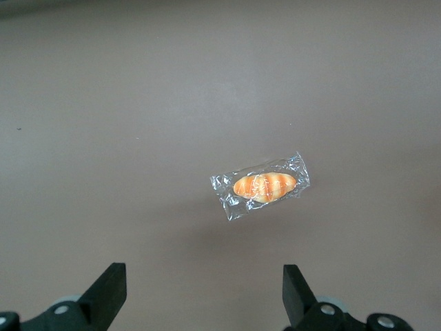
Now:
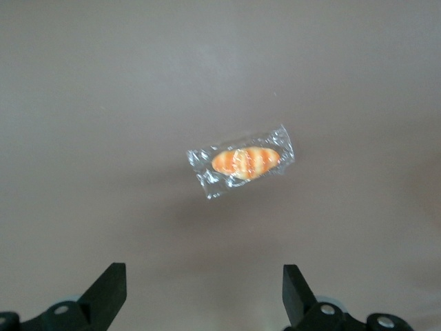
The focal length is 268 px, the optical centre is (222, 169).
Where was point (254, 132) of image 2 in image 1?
[272, 159]
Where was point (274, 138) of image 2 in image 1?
[290, 164]
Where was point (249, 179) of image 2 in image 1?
[267, 202]
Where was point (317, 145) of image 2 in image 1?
[331, 170]
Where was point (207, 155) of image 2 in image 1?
[228, 180]
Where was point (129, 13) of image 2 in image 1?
[164, 60]
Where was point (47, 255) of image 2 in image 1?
[82, 272]
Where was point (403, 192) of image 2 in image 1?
[421, 216]
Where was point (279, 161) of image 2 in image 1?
[295, 186]
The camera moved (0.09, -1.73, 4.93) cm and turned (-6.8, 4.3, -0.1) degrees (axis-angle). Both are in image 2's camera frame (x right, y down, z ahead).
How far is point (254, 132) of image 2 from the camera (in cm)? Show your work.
Same point in image 1: (272, 159)
Lens distortion: small
Corrected for the turn = (272, 159) rotated by (6.8, -4.3, 0.1) degrees = (252, 127)
Disparity in y = 127 − 132 = -5 px, too small to triangulate
Depth ≈ 52.5 cm
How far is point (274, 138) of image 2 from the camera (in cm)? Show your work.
Same point in image 1: (290, 164)
Lens distortion: small
Corrected for the turn = (290, 164) rotated by (6.8, -4.3, 0.1) degrees = (269, 132)
Disparity in y = 132 − 138 = -6 px, too small to triangulate
Depth ≈ 52.8 cm
